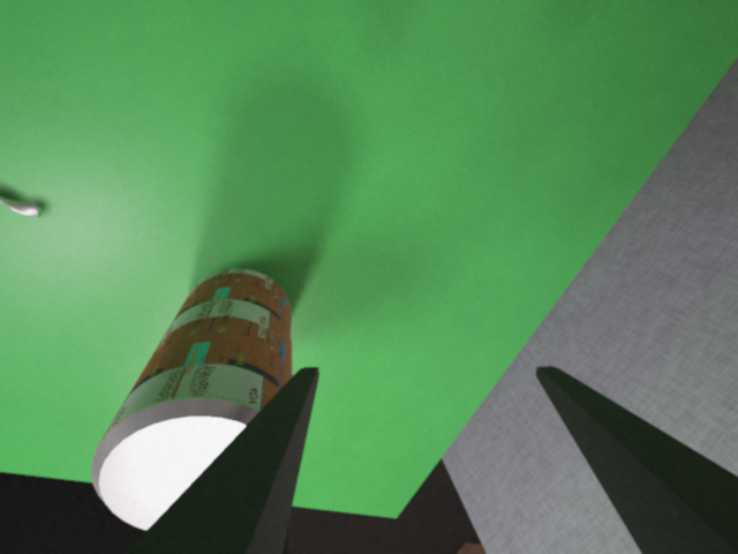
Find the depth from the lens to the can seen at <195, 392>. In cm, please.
Roughly 11.0 centimetres.
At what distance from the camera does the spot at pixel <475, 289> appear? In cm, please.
Roughly 26.1 centimetres.
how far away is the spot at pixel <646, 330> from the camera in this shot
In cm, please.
Roughly 33.0 centimetres.
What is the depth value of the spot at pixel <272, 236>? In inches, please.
Roughly 8.3 inches.
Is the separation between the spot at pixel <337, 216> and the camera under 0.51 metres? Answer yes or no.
Yes.
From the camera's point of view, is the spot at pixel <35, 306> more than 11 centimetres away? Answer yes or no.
Yes.
